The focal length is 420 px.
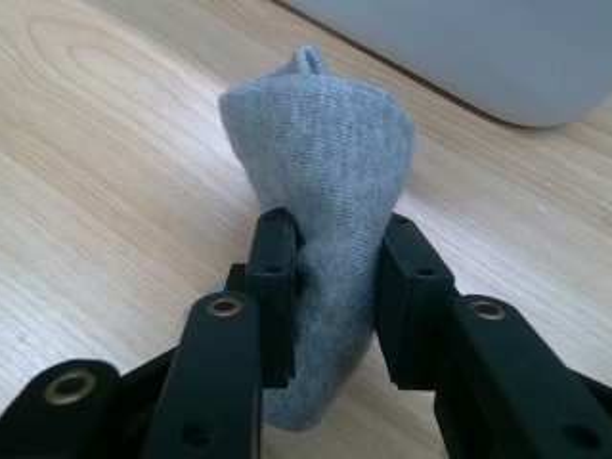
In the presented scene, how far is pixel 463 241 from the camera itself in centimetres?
13.7

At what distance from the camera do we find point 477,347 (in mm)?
61

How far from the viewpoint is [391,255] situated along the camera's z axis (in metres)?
0.082

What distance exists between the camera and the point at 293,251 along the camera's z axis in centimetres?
8.5

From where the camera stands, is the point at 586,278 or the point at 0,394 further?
the point at 586,278

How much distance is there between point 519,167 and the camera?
0.149 meters

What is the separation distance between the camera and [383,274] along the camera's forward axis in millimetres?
86

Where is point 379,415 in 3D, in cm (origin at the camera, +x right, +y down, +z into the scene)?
(2.1, 5.2, 11.7)

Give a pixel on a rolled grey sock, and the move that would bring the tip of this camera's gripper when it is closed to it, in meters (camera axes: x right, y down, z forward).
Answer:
[322,132], offset (-0.004, -0.023, -0.040)

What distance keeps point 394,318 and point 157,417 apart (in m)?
0.046

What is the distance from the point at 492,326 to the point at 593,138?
0.129m

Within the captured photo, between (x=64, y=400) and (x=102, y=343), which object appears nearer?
(x=64, y=400)

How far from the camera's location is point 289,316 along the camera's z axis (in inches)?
2.97

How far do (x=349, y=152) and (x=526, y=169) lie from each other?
0.104 metres

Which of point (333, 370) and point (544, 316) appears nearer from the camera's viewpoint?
point (333, 370)

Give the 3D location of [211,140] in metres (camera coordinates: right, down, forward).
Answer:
(-0.033, -0.031, 0.144)

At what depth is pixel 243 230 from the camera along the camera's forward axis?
13.4 centimetres

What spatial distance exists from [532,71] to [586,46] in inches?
0.60
